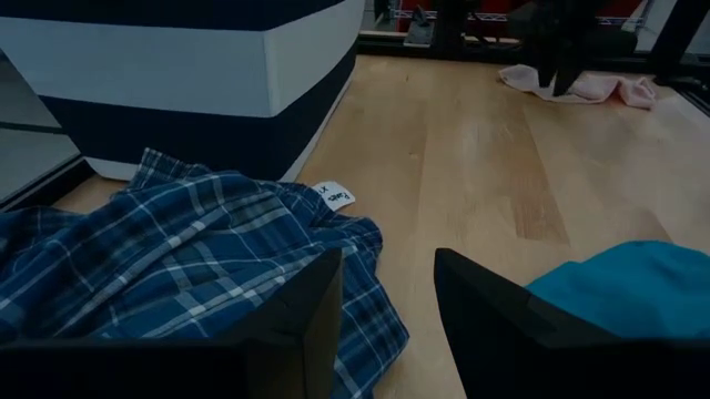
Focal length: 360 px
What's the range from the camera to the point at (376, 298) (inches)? About 8.2in
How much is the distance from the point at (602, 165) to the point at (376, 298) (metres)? About 0.333m
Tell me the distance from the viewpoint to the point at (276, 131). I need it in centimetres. About 28.8cm
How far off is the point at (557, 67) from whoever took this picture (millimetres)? About 512mm
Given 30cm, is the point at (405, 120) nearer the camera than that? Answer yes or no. No
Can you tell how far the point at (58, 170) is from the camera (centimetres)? About 35.5cm
